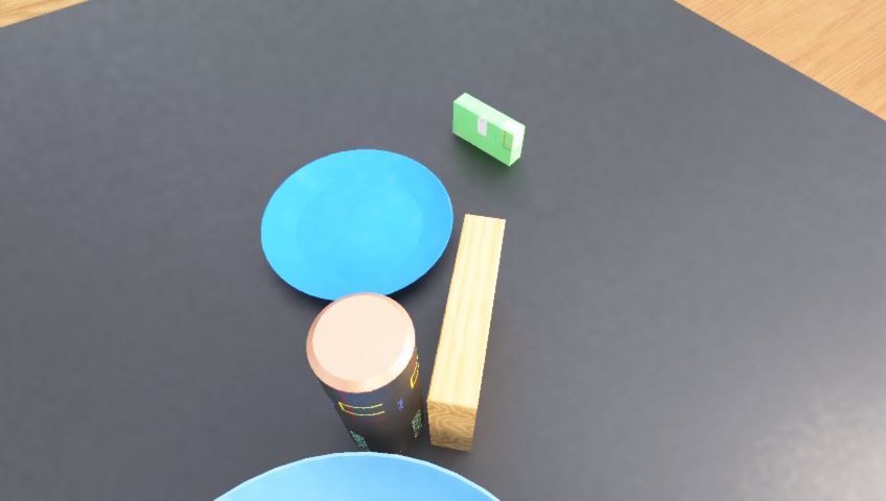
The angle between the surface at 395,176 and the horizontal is 22 degrees.
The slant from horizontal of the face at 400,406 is 90 degrees.
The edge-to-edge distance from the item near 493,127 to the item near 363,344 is 23.4 cm.
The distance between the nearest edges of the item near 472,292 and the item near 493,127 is 13.9 cm.
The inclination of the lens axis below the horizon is 56 degrees.
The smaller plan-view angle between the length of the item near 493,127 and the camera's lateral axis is 41 degrees.
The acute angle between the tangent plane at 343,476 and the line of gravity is 26 degrees.
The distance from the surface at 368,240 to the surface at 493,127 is 15.6 cm.
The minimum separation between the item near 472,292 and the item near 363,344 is 0.8 cm.
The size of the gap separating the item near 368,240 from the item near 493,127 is 6.4 cm.
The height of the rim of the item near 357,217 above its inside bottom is 1.1 cm.
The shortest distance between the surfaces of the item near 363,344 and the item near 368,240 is 6.1 cm.
